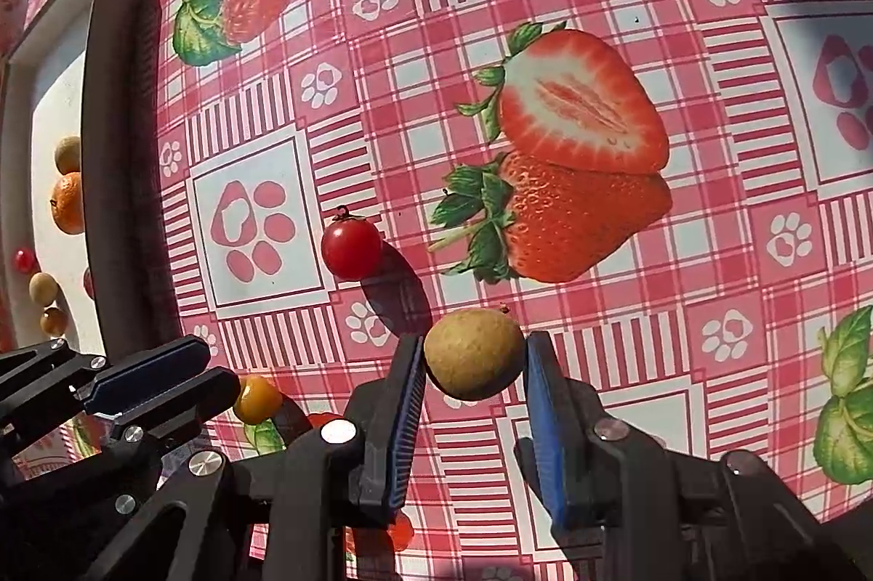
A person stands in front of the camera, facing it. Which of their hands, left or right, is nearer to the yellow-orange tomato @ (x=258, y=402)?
right
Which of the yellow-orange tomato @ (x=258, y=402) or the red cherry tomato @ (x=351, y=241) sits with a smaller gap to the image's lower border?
the yellow-orange tomato
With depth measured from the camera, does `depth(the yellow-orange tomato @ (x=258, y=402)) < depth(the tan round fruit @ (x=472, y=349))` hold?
no
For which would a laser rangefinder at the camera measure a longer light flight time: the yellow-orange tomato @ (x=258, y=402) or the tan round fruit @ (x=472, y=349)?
the yellow-orange tomato
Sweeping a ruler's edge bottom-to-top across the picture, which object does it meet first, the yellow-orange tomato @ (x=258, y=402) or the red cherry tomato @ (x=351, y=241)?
the yellow-orange tomato
